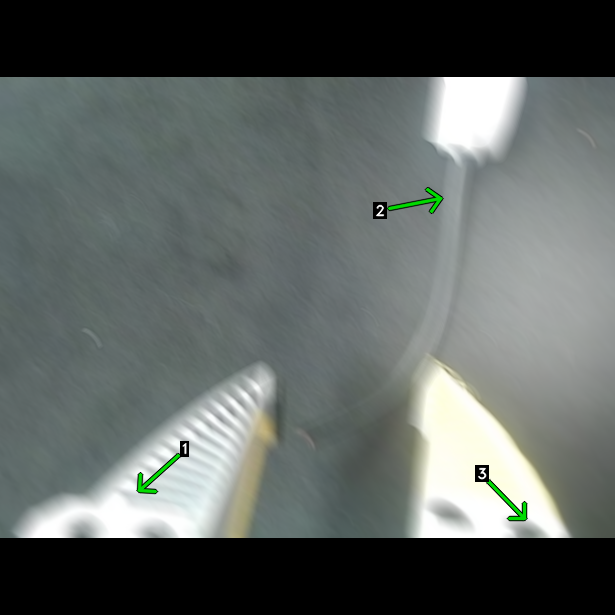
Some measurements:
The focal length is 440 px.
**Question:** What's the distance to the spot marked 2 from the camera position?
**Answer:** 17 centimeters

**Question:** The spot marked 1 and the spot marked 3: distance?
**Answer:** 7 centimeters

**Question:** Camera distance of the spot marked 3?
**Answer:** 7 centimeters

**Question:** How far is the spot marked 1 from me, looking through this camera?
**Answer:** 8 centimeters

